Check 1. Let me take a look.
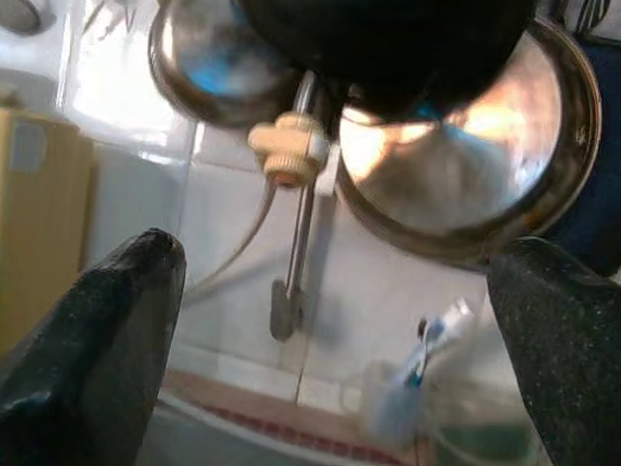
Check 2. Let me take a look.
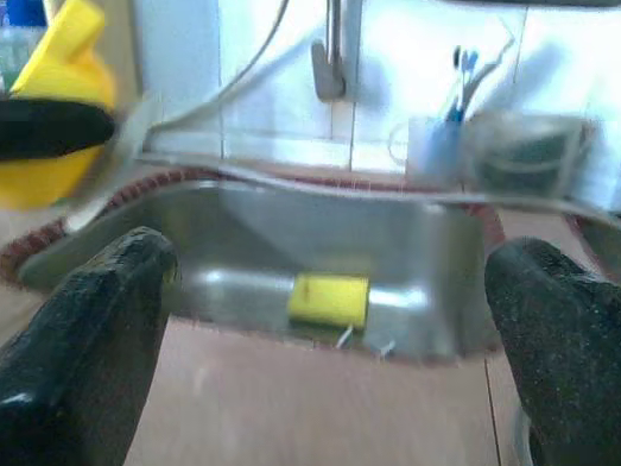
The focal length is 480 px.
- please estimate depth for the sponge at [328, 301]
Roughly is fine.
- 0.59 meters
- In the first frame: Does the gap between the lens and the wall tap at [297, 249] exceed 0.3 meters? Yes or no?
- yes
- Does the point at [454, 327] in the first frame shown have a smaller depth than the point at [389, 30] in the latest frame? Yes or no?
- yes
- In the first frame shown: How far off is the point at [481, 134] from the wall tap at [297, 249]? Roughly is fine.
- 0.23 meters
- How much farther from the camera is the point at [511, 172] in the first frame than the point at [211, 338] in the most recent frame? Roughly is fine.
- 0.16 meters
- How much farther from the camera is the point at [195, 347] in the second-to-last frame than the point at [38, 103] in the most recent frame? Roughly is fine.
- 0.41 meters
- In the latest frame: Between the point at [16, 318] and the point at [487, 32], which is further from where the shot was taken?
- the point at [487, 32]
